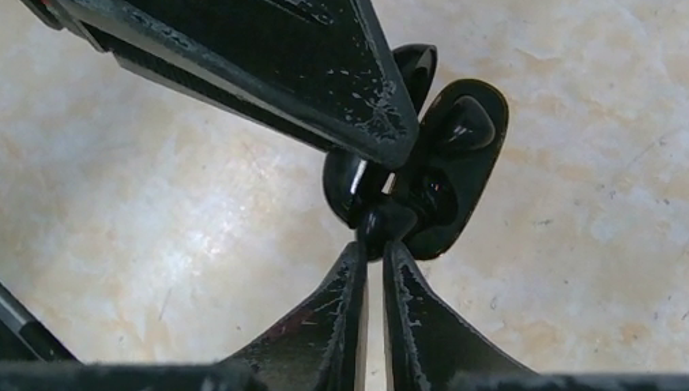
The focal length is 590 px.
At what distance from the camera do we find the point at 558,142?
12.65 inches

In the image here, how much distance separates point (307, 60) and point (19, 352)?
0.345 metres

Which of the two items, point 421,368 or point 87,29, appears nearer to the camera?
point 421,368

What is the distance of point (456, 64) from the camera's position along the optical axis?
1.123 feet

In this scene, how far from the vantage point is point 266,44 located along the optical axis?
0.131 m

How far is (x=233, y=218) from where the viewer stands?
1.189 feet

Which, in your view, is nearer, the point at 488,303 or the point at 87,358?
the point at 488,303

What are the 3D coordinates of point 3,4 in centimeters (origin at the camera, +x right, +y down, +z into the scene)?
(-24.2, -13.6, 43.1)

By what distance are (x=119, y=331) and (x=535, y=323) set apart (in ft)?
0.804

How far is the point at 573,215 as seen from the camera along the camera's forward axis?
1.029 ft

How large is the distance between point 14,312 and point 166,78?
0.965 feet

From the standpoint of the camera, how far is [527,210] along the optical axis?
0.320 meters

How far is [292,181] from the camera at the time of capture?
0.357 m

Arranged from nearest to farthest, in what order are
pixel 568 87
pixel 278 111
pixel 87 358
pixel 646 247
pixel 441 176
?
pixel 278 111 < pixel 441 176 < pixel 646 247 < pixel 568 87 < pixel 87 358

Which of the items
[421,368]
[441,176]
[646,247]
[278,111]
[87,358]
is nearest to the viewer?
[421,368]

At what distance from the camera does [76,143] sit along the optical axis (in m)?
0.398

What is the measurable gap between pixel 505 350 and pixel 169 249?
0.679 feet

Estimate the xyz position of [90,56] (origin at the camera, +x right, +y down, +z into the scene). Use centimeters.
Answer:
(-17.0, -9.4, 40.6)

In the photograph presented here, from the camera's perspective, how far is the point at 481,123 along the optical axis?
155 mm

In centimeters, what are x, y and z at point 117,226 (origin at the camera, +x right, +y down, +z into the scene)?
(-14.1, 1.9, 38.1)

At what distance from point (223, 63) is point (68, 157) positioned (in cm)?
31.0

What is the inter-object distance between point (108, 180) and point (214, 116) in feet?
0.263
